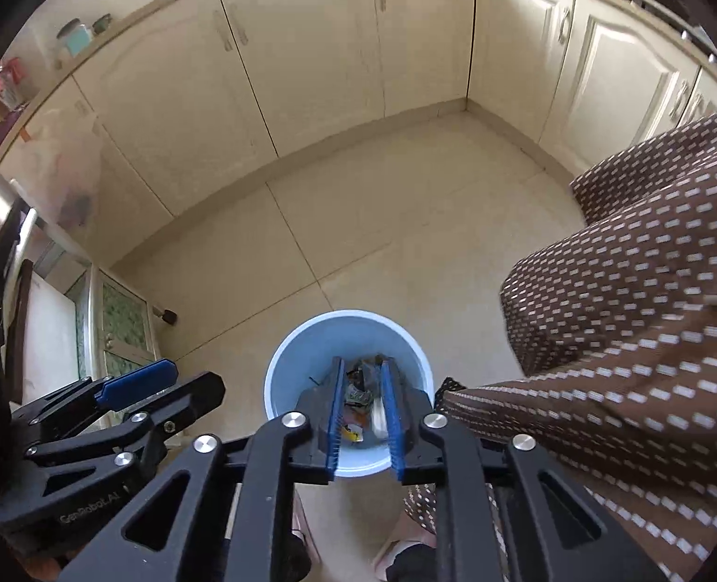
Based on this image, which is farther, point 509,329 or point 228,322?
point 228,322

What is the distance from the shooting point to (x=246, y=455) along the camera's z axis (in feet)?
0.22

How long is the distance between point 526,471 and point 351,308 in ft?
2.23

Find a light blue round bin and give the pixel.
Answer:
[348, 359]

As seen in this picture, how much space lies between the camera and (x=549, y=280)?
22.3 centimetres

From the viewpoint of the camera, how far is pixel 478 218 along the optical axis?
0.81m

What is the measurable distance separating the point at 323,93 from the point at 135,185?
678 mm

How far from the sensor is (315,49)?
0.62 m

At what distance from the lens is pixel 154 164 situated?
2.176 ft

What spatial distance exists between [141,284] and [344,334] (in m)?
0.87

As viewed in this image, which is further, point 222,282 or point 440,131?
point 440,131

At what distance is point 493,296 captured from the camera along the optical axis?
701 mm

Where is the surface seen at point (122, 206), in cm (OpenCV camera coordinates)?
(-78.9, -28.2, 69.1)

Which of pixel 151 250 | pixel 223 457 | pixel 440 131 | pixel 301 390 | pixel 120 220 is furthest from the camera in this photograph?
pixel 440 131

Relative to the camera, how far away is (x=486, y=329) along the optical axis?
0.67 meters

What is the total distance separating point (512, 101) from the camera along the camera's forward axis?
81.4cm

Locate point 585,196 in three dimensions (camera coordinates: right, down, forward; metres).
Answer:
(0.273, -0.115, 0.254)

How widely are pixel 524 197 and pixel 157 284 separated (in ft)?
4.32
